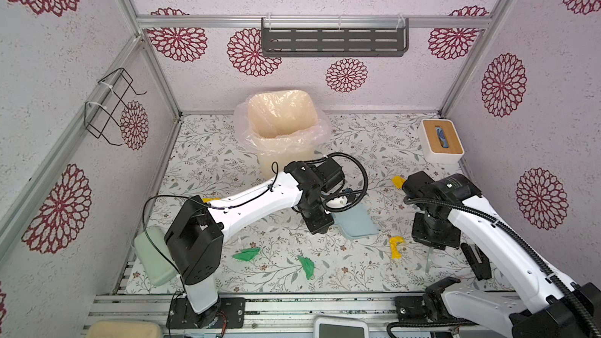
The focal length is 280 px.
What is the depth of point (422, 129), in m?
1.113
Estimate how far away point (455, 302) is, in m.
0.616
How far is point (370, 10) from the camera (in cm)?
93.5
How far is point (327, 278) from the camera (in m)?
0.819
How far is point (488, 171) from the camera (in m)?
0.996
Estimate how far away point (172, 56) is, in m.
1.056
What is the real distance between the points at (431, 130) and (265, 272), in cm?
81.0
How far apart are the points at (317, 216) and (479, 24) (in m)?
0.846
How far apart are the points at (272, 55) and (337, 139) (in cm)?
41.8
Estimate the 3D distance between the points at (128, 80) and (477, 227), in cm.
96.7
